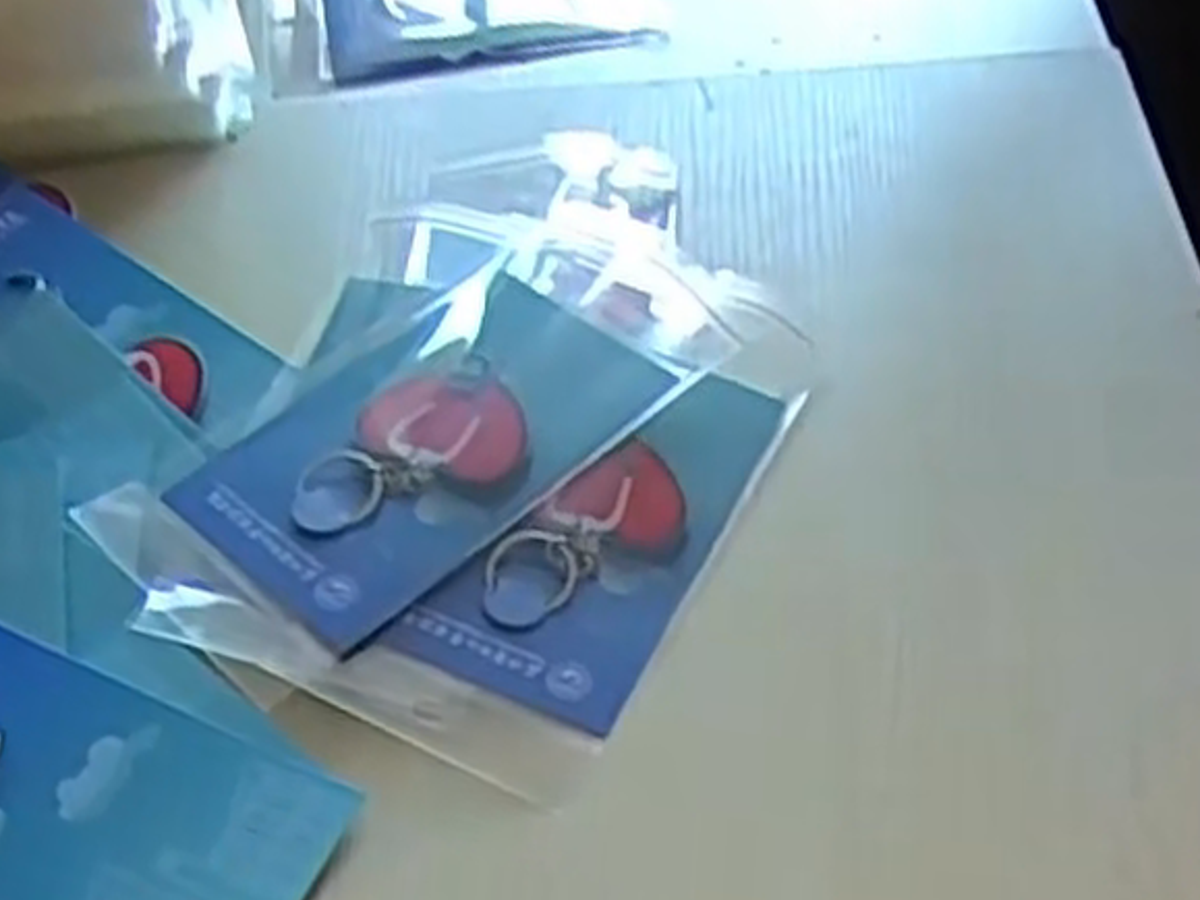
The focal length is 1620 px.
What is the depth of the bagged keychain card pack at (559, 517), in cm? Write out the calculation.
Opposite edges: (166, 638), (666, 157)
True size ≈ 21.3 cm
Size in pixels = sqrt((666 - 166)^2 + (638 - 157)^2) = 694 px
Distance from the camera = focal length * true size / size in pixels = 1620 * 21.3 / 694 = 49.7 cm
